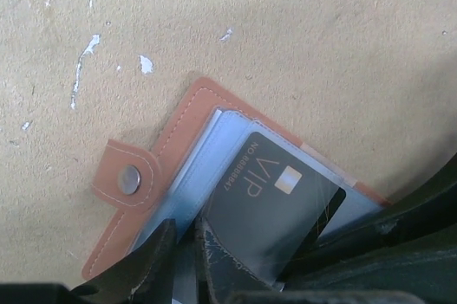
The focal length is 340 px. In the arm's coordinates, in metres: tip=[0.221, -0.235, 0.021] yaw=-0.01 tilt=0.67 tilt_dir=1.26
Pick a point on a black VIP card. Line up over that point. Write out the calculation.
Black VIP card: pixel (270, 203)
Going straight down, the gripper lands at: (183, 222)
Error right in the picture ~ 0.039 m
Error up in the picture ~ 0.007 m
Picture right, in the arm's axes = (cos(yaw), sin(yaw)) = (cos(-0.01), sin(-0.01)) = (1.000, -0.010)
Picture up, in the arm's axes = (-sin(yaw), cos(yaw)) = (0.010, 1.000)
Move = error right * picture right + error up * picture up = 0.039 * (1.000, -0.010) + 0.007 * (0.010, 1.000) = (0.039, 0.007) m
New position = tip + move = (0.221, -0.235) + (0.039, 0.007) = (0.260, -0.228) m
Length of the move = sqrt(0.039**2 + 0.007**2) = 0.040 m
Already lined up (within 0.02 m)? 0.040 >= 0.02, so no
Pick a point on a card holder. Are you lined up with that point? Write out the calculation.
Card holder: pixel (205, 105)
Going straight down, the gripper lands at: (183, 222)
Error right in the picture ~ 0.010 m
Error up in the picture ~ 0.052 m
Picture right, in the arm's axes = (cos(yaw), sin(yaw)) = (cos(-0.01), sin(-0.01)) = (1.000, -0.010)
Picture up, in the arm's axes = (-sin(yaw), cos(yaw)) = (0.010, 1.000)
Move = error right * picture right + error up * picture up = 0.010 * (1.000, -0.010) + 0.052 * (0.010, 1.000) = (0.011, 0.052) m
New position = tip + move = (0.221, -0.235) + (0.011, 0.052) = (0.232, -0.183) m
Length of the move = sqrt(0.011**2 + 0.052**2) = 0.053 m
Lined up (within 0.02 m)? 0.053 >= 0.02, so no
